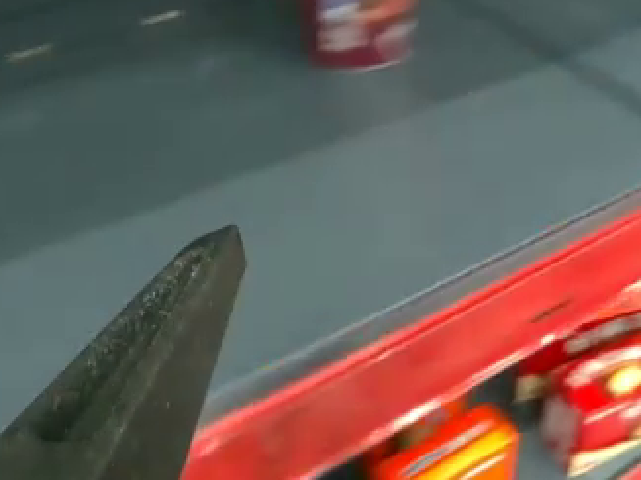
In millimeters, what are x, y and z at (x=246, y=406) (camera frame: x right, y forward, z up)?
(-27, 241, -61)

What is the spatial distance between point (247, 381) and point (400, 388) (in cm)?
6.3

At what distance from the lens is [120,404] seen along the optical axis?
8.8cm

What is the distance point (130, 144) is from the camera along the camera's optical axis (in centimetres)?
37.6

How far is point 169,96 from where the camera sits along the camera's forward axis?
16.09 inches

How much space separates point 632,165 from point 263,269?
0.619 feet

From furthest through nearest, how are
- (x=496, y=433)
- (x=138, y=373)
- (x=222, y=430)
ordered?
(x=496, y=433) → (x=222, y=430) → (x=138, y=373)

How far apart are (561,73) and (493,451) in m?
0.275

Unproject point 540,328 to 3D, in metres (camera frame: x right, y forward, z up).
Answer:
(0.101, 0.287, -0.040)

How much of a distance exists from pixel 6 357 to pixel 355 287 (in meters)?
0.138

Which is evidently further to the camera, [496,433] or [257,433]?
[496,433]

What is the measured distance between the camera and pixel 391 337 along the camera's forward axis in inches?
10.01

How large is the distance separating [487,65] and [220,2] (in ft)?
0.604

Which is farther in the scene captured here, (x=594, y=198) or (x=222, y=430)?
(x=594, y=198)

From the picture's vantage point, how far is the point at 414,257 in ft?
0.931

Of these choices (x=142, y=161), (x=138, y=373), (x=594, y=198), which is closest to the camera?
(x=138, y=373)

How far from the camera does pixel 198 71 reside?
0.427 meters

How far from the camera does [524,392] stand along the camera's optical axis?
2.100 feet

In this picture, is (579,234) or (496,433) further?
(496,433)

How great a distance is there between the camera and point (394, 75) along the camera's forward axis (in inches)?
15.62

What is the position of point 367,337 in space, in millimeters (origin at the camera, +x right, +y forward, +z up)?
(19, 255, -39)

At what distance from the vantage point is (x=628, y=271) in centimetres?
29.8
